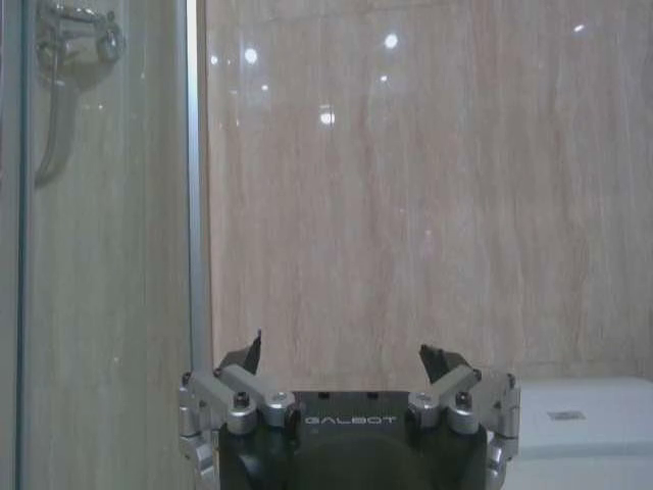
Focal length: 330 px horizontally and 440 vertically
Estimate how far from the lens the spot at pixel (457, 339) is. Close to 63.5 centimetres.
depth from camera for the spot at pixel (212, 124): Close to 71.7 centimetres.
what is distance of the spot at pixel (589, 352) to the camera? Around 61.2 centimetres.
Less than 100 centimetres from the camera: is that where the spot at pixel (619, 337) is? Yep.
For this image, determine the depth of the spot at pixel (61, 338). I'd estimate 66.3 centimetres.
